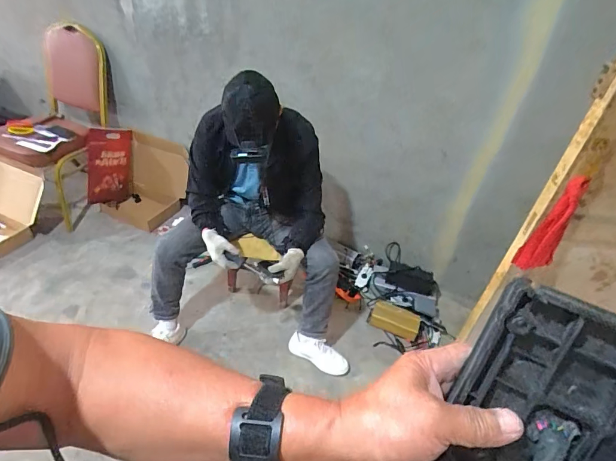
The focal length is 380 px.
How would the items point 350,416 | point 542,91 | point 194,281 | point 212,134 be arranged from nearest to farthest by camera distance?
point 350,416 → point 212,134 → point 542,91 → point 194,281

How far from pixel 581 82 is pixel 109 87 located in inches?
81.92

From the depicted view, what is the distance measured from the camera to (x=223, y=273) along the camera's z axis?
5.812 feet

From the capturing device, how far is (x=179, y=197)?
2198 millimetres

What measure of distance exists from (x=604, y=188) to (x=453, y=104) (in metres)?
0.611

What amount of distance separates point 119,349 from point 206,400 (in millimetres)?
80

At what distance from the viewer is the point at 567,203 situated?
3.237 ft

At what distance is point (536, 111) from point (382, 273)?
91.9cm

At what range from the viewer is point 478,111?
1.449 metres

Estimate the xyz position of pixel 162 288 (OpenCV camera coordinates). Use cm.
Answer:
(-51.1, 20.5, 134.0)

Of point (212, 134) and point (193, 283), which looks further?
point (193, 283)

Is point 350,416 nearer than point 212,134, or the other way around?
point 350,416

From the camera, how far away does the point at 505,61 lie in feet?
4.327

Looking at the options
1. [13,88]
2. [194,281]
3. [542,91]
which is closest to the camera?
[542,91]

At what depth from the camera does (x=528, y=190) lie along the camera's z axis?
1683 millimetres

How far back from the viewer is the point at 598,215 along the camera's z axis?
108.9 centimetres

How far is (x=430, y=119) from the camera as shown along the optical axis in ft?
4.893

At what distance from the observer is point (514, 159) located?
160.9 cm

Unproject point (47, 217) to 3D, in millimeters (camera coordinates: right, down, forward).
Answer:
(-1327, -69, 1937)

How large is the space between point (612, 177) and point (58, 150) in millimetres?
2152

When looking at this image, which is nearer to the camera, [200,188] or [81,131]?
[200,188]

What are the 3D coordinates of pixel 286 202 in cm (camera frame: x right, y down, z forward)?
(-8.2, -10.6, 142.4)

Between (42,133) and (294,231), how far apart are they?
4.297 ft
